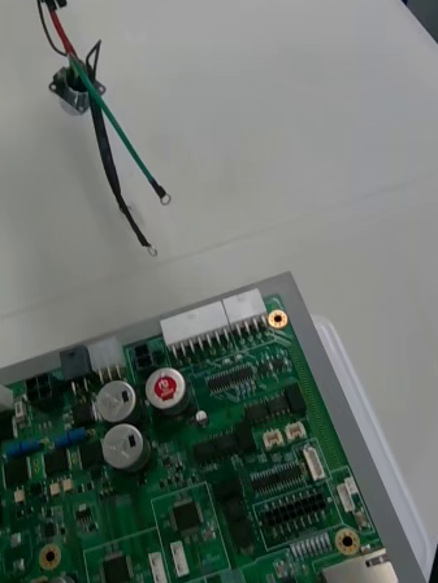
The spot at (129, 225) — depth? -> Around 460 mm
The spot at (189, 166) — depth? -> Around 483 mm
The spot at (281, 348) — depth? -> Around 243 mm
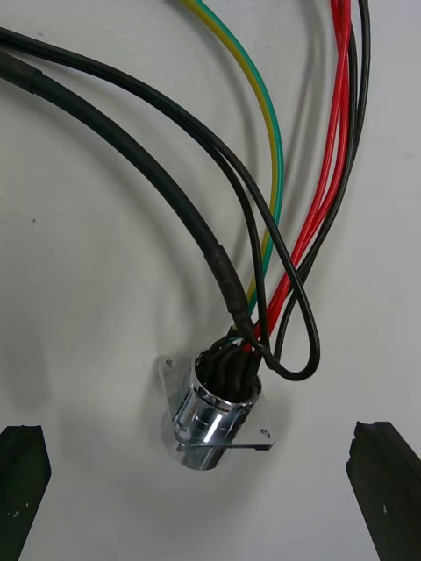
The spot at (15, 125) — depth? -> Around 81 mm
The spot at (40, 406) — depth? -> Around 98 mm
The spot at (360, 245) — depth? -> Around 110 mm
